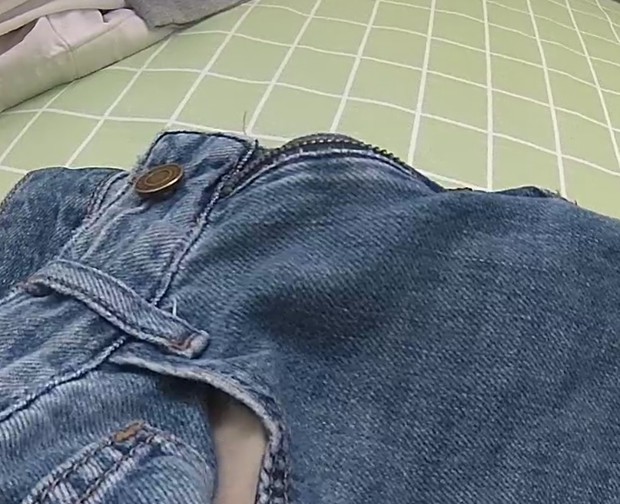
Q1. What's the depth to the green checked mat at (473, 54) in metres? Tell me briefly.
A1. In camera coordinates, the green checked mat at (473, 54) has a depth of 0.339 m.

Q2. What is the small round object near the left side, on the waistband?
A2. A metal button

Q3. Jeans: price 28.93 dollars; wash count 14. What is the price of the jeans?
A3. 28.93 dollars

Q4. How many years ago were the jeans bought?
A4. The photo can't show how long ago the jeans were bought.

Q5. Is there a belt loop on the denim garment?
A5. Yes, there is a belt loop on its waistband.

